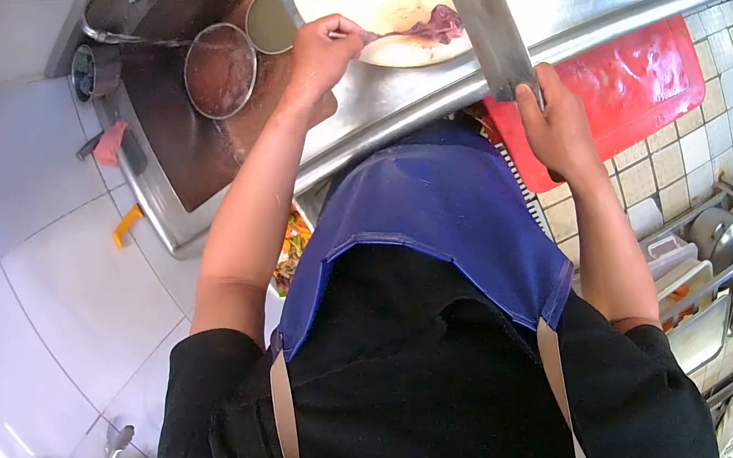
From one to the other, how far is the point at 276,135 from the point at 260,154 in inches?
1.11

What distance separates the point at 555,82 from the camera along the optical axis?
301 millimetres

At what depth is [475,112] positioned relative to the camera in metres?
0.81

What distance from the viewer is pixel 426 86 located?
53.3 centimetres

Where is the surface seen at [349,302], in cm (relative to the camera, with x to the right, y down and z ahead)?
(-1.3, 5.4, 24.4)

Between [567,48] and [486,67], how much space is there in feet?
0.57

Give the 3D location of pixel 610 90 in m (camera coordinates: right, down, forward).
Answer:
(0.609, -0.340, 0.630)

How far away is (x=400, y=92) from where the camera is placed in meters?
0.56

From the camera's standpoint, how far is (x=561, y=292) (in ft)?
0.66

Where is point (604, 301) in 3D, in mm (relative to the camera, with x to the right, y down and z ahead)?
(288, 99, 333)

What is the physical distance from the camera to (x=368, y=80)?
569 millimetres

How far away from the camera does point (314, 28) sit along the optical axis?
35.1 centimetres

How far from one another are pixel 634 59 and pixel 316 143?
2.658 feet

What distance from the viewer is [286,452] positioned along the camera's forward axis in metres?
0.16

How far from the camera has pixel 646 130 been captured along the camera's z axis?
64.2cm
